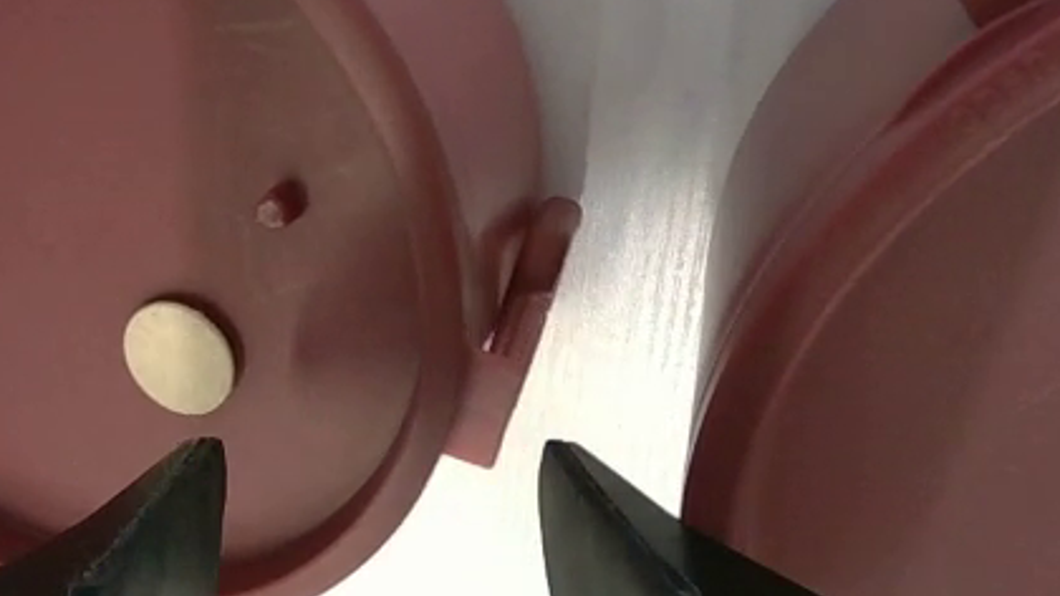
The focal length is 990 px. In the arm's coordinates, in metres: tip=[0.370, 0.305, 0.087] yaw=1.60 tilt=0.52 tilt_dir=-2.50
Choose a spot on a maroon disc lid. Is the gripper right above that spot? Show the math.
Maroon disc lid: at (155, 223)
Spot straight below the gripper: (392, 442)
Gap right in the picture ≈ -0.040 m
Gap up in the picture ≈ 0.030 m
Picture right, in the arm's axes = (cos(yaw), sin(yaw)) = (cos(1.60), sin(1.60)) = (-0.029, 1.000)
Picture up, in the arm's axes = (-sin(yaw), cos(yaw)) = (-1.000, -0.029)
Move = gap right * picture right + gap up * picture up = -0.040 * (-0.029, 1.000) + 0.030 * (-1.000, -0.029) = (-0.029, -0.041) m
New position = tip + move = (0.370, 0.305) + (-0.029, -0.041) = (0.341, 0.264) m
Length of the move = sqrt((-0.029)^2 + (-0.041)^2) = 0.050 m
Lined up (within 0.02 m)? 0.050 >= 0.02, so no
